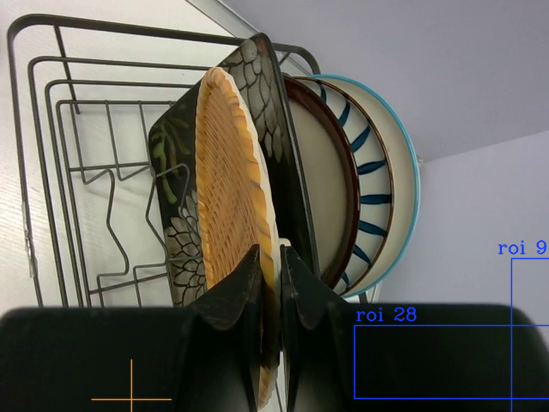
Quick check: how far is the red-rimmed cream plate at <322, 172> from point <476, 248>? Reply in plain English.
Straight line: 32.8 cm.
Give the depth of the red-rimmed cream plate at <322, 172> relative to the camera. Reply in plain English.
Roughly 23.4 cm.
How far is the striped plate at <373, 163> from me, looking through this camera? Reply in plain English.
Looks like 25.4 cm.
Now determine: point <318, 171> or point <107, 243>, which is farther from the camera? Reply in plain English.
point <107, 243>
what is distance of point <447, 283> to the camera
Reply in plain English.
45.7 cm or so.
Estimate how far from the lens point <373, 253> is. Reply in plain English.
25.9 cm or so.
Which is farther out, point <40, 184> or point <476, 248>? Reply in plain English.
Point <476, 248> is further.
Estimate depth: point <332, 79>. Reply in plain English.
It's 27.7 cm away.
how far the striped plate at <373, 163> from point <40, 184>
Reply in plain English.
They're about 28.5 cm apart.
